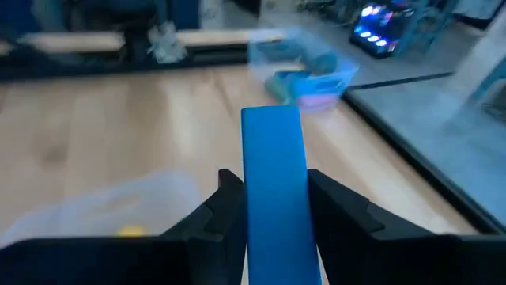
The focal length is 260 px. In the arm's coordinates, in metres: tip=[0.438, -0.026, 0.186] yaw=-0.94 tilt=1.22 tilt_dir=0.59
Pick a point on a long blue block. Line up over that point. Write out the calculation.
Long blue block: at (272, 171)
Where the gripper would land: (277, 184)
Offset right in the image ≈ -0.005 m
Offset up in the image ≈ -0.006 m (as if seen from straight overhead; perspective puts the point's pixel above the landing spot)
Image right, in the arm's axes = (cos(yaw), sin(yaw)) = (cos(-0.94), sin(-0.94)) = (0.590, -0.808)
Image up, in the arm's axes = (-sin(yaw), cos(yaw)) = (0.808, 0.590)
Move = offset right × image right + offset up × image up = -0.005 × (0.590, -0.808) + (-0.006) × (0.808, 0.590) = (-0.008, 0.001) m
New position = tip + move = (0.438, -0.026) + (-0.008, 0.001) = (0.430, -0.025) m
Distance to move = √((-0.008)² + 0.001²) = 0.008 m
Lined up to begin with (within 0.02 m)? 0.008 < 0.02, so yes
